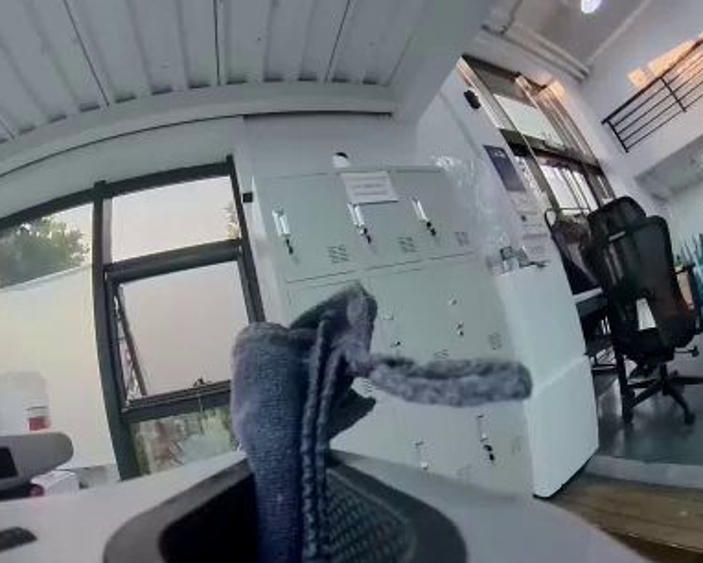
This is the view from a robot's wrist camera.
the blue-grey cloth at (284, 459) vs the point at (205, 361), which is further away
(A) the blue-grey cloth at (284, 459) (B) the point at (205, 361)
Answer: (B) the point at (205, 361)
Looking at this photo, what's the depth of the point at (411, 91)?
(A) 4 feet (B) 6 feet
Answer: (B) 6 feet
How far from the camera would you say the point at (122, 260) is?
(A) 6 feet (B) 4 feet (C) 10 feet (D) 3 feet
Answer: (B) 4 feet
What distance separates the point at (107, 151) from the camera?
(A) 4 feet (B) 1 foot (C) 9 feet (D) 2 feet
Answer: (A) 4 feet
